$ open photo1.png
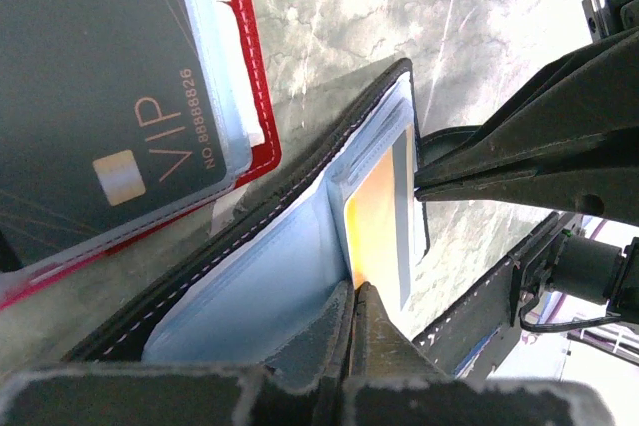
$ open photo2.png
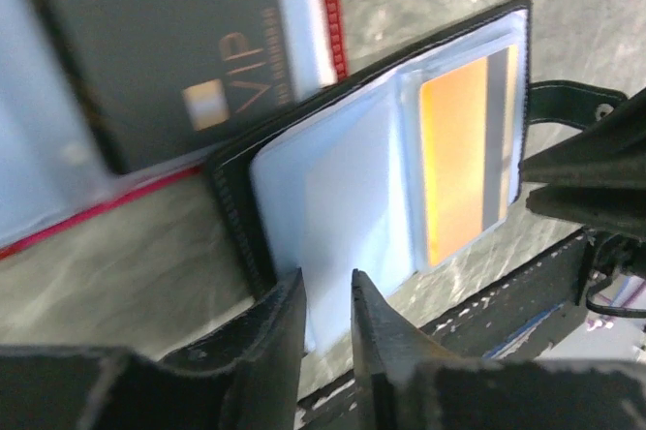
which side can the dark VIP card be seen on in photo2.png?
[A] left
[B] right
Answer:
[A] left
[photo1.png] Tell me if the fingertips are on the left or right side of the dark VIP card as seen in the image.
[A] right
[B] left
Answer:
[A] right
